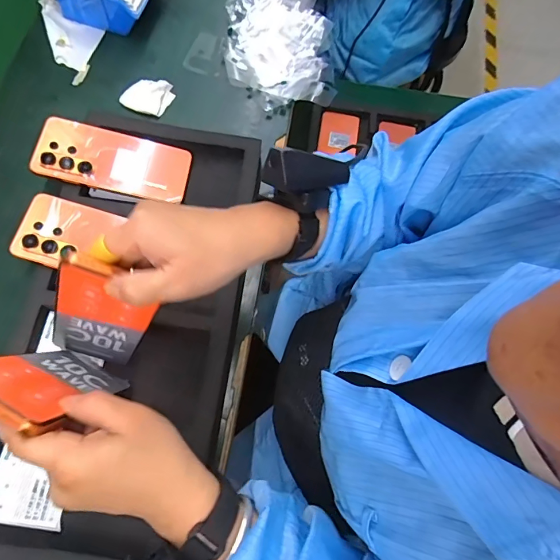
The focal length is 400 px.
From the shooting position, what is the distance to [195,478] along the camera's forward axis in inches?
11.25

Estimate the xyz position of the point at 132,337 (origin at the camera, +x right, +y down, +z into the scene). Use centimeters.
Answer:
(-13.5, 5.3, 36.9)

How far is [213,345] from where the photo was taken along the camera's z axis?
43.3 cm

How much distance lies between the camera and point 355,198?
332 millimetres

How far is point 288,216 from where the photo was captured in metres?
0.32

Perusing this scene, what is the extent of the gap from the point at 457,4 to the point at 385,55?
16.0 cm

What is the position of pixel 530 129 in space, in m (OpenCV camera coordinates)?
(0.144, -0.086, 0.232)

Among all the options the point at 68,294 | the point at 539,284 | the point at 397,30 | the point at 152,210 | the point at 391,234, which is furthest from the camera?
the point at 397,30

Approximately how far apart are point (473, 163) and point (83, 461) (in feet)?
1.04

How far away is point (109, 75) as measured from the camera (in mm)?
554

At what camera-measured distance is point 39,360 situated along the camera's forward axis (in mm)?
346

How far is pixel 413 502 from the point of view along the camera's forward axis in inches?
9.99

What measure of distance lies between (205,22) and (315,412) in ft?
1.84

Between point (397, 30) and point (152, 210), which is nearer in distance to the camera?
point (152, 210)

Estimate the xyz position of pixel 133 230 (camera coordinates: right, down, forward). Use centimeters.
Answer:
(-9.9, -3.4, 27.3)

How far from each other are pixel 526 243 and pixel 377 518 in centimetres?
20.3

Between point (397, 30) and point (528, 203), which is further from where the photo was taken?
point (397, 30)

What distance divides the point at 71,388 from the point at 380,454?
24.8cm

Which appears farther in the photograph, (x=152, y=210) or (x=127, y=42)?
(x=127, y=42)

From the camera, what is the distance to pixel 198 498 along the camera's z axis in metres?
0.28

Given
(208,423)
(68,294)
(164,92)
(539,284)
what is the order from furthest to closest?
(164,92)
(208,423)
(68,294)
(539,284)

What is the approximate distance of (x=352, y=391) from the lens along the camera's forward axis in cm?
32.6

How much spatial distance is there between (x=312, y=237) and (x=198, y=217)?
0.10m
